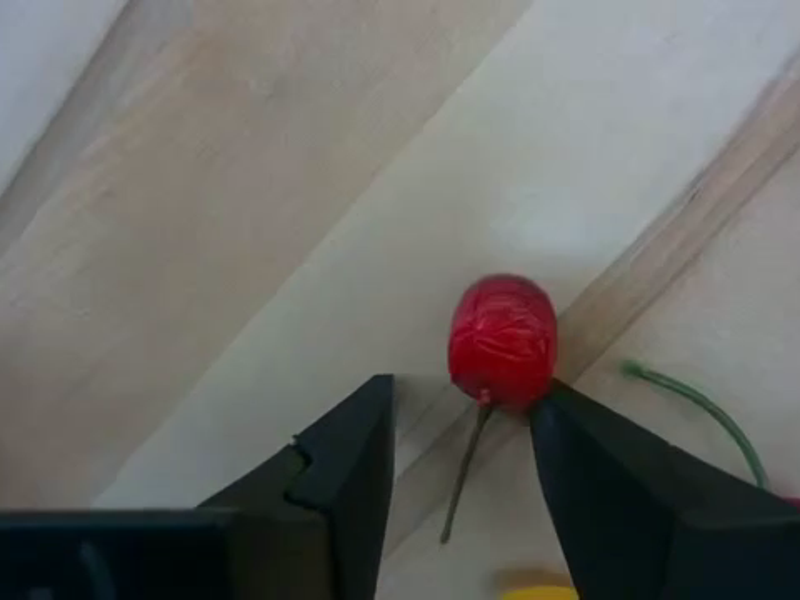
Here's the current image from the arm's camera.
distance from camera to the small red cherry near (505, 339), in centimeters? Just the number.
9.3
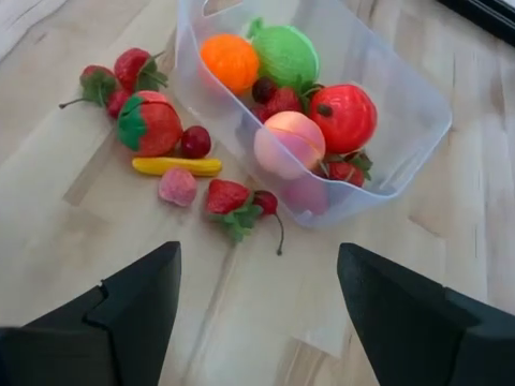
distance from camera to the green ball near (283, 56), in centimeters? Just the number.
29.8
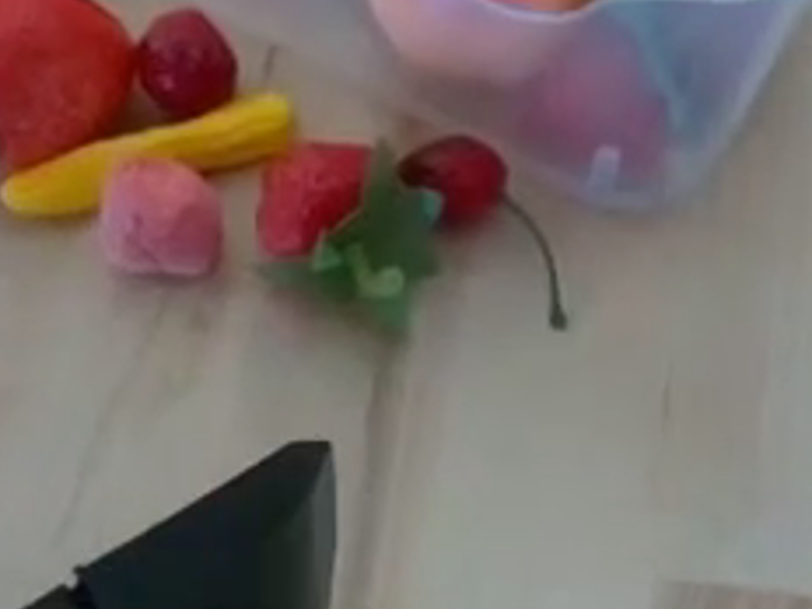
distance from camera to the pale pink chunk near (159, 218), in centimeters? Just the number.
23.4
